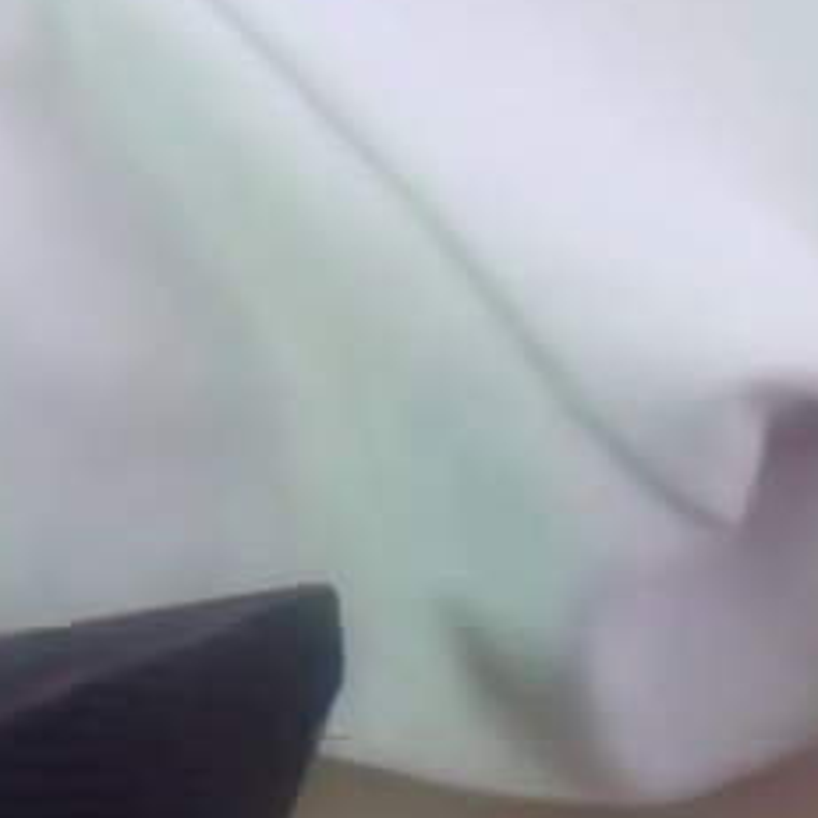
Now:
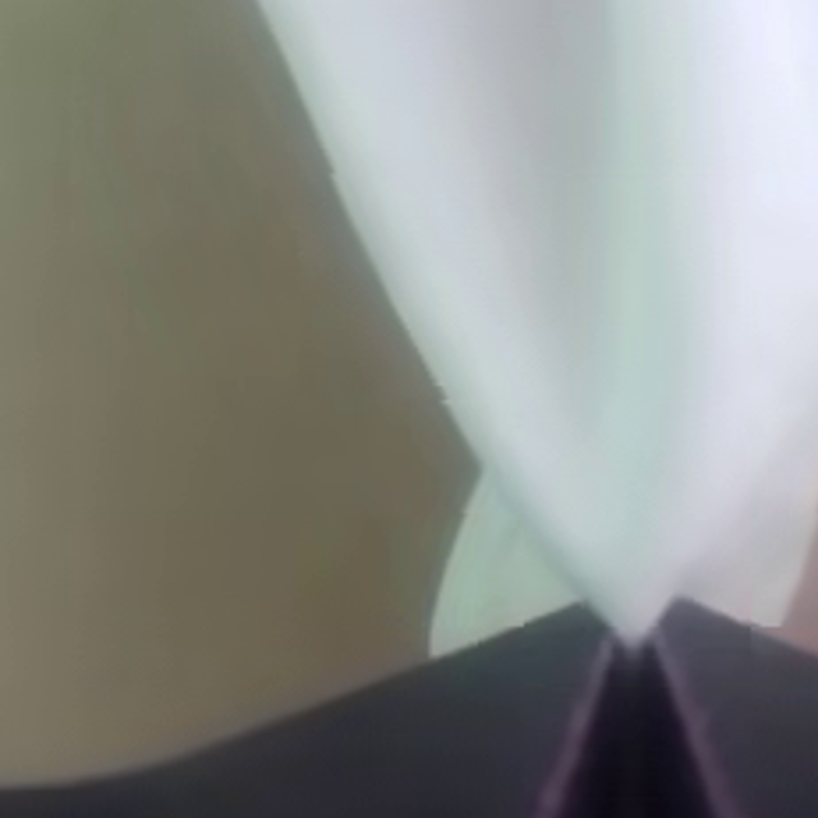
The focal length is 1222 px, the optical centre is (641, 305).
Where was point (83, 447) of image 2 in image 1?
out of view
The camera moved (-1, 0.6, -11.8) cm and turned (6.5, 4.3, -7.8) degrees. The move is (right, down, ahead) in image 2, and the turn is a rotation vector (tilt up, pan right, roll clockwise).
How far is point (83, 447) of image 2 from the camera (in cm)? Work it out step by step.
In image 1: out of view, so can't triangulate
Estimated depth ≈ 25.4 cm
